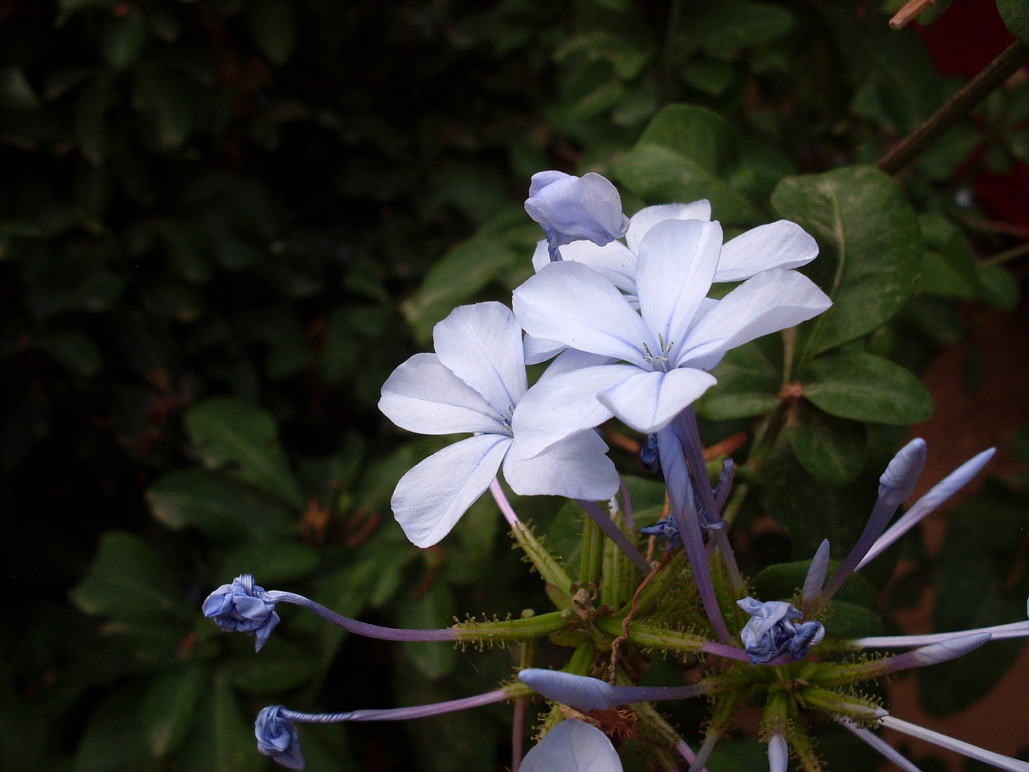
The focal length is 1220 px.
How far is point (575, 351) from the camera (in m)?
0.120
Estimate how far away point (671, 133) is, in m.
0.176
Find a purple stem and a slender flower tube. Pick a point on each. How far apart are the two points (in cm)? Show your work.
Purple stem: pixel (399, 712), depth ≈ 11.9 cm
Slender flower tube: pixel (264, 617), depth ≈ 11.8 cm
Difference in the image plane ≈ 1.6 cm
Depth difference = 11.9 - 11.8 = 0.1 cm
Straight-line distance = √(difference in the image plane² + depth difference²) = √(1.6² + 0.1²) = 1.6 cm
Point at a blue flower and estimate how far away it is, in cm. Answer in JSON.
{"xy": [484, 412], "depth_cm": 12.7}
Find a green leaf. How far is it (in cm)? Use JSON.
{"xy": [854, 249], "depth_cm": 15.3}
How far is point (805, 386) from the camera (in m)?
0.157
